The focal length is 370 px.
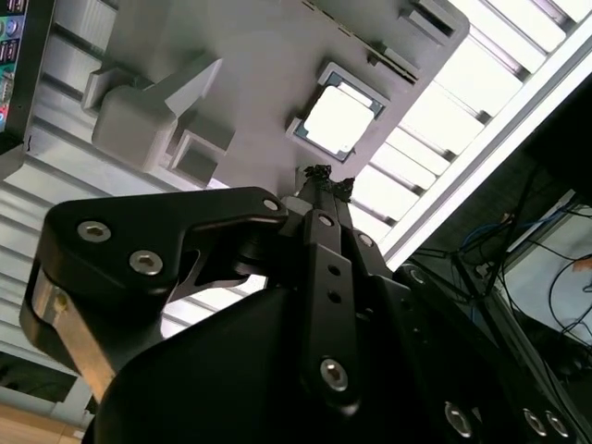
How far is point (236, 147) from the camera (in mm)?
308

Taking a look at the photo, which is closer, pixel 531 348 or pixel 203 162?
pixel 203 162

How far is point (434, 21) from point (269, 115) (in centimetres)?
13.3

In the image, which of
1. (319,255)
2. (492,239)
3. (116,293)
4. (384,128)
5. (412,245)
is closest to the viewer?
(116,293)

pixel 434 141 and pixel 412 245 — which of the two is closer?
pixel 434 141

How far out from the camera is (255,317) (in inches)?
3.05

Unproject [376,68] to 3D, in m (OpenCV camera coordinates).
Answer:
(0.061, -0.113, 0.272)

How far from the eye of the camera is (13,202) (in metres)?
0.348

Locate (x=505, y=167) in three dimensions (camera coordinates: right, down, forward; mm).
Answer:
(713, -177, 1230)

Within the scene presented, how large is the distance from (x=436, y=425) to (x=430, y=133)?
0.925ft

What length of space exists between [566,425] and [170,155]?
308mm

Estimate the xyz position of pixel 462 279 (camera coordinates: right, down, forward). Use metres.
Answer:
(0.558, 0.198, 1.216)

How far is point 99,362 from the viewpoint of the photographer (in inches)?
2.56

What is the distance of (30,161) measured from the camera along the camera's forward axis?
32.6 centimetres

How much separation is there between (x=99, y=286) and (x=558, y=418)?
0.335 feet

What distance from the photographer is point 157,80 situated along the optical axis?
0.280m

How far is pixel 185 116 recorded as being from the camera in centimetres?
29.4

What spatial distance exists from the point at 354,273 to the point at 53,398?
108.6 centimetres

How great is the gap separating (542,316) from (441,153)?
1436mm

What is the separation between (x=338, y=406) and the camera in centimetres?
5.8

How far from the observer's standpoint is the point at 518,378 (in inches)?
3.50

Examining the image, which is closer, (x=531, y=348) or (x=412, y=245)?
(x=412, y=245)

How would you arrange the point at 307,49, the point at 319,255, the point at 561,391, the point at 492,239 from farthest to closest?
the point at 492,239
the point at 561,391
the point at 307,49
the point at 319,255
